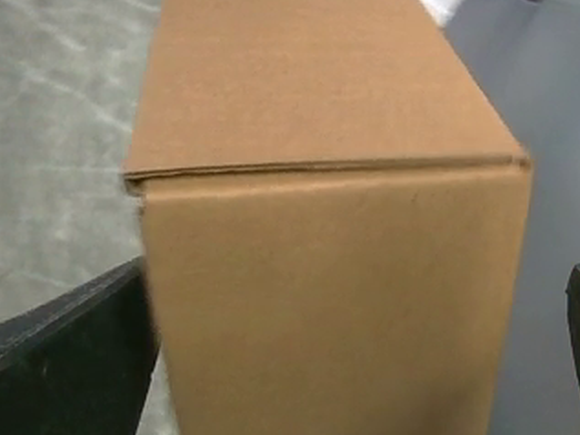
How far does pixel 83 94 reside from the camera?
581 millimetres

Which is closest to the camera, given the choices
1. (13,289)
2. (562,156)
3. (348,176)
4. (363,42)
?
(348,176)

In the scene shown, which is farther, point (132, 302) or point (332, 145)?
point (132, 302)

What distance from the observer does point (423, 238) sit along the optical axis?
0.352 ft

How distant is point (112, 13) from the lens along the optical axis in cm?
63.9

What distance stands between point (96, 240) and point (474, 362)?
42.0 centimetres

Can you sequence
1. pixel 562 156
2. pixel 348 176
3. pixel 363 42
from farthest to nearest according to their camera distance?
pixel 562 156, pixel 363 42, pixel 348 176

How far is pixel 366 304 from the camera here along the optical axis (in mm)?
114

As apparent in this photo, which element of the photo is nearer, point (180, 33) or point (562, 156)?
point (180, 33)

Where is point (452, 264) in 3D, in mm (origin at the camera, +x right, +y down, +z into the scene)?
(26, 7, 111)

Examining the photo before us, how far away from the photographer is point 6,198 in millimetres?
515

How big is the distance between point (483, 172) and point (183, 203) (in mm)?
43

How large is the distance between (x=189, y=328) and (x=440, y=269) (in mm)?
40

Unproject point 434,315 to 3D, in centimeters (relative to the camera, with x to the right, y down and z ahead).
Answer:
(2.4, 1.6, 11.6)

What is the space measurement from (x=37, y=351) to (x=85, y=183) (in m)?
0.447

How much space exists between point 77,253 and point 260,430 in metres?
0.399

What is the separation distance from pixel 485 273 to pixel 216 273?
4.2 cm

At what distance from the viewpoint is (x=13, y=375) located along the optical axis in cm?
9.7

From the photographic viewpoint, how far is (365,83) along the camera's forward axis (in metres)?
0.122

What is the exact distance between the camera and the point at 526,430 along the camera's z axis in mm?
491

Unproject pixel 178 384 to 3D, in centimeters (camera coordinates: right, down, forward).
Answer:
(-1.7, 2.7, 11.9)

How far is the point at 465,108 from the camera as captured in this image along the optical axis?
0.115 metres

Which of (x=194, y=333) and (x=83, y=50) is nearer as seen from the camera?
(x=194, y=333)
